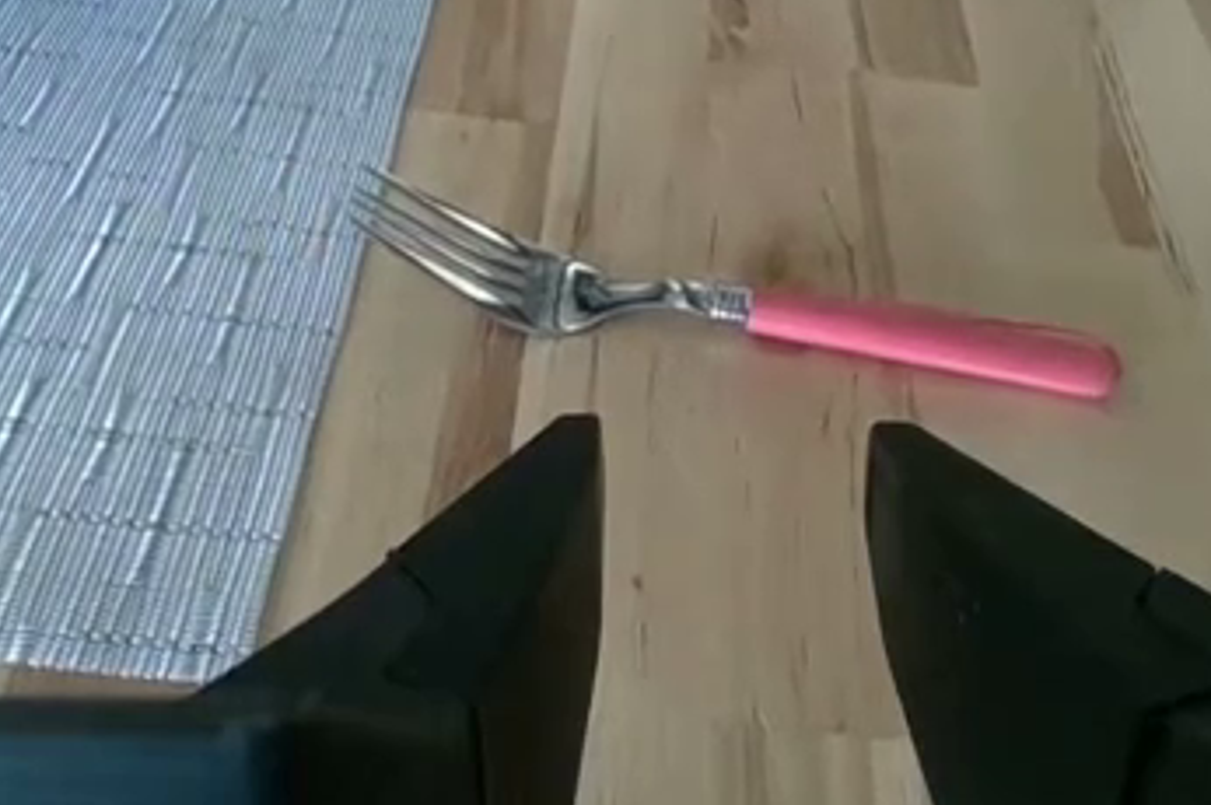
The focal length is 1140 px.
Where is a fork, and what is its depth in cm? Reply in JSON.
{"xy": [530, 285], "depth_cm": 28.8}
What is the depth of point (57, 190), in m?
0.292
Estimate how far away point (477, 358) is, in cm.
27.3
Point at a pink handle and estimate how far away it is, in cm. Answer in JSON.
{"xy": [1044, 358], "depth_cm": 28.3}
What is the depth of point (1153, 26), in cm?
40.1
